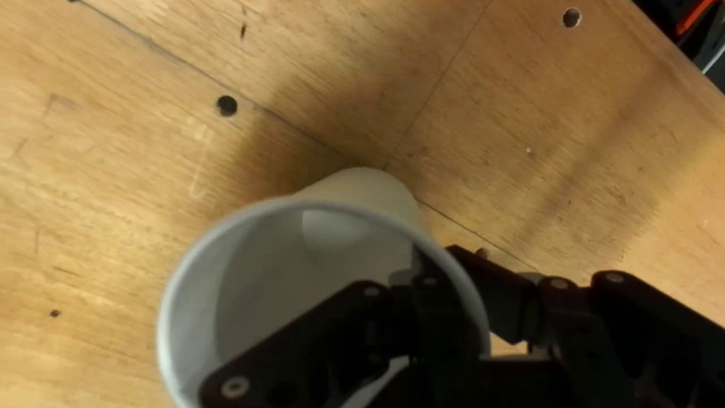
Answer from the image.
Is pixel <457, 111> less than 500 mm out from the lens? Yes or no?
yes
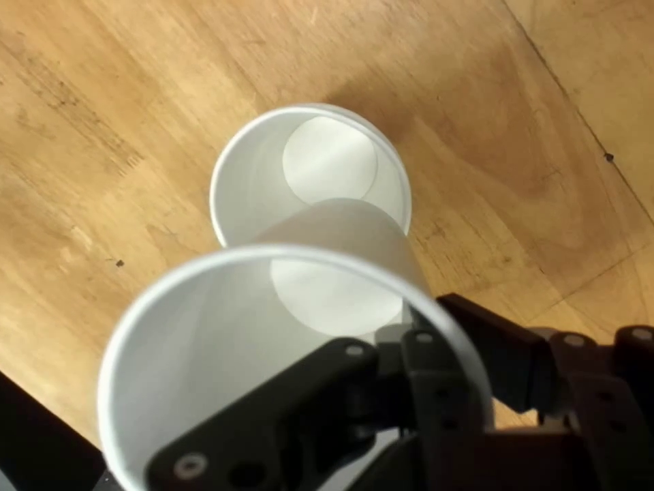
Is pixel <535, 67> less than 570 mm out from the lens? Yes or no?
yes
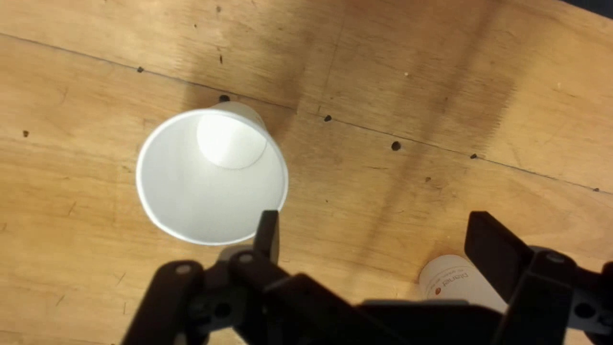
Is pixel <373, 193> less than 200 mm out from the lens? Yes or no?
no
